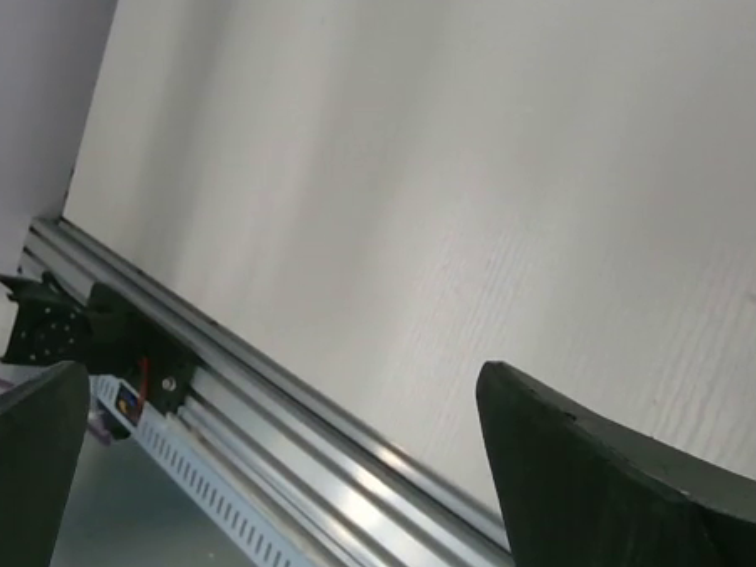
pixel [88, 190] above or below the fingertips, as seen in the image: above
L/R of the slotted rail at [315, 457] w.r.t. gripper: right
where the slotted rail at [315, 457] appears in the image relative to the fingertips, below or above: below
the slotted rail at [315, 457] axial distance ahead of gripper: 14 cm
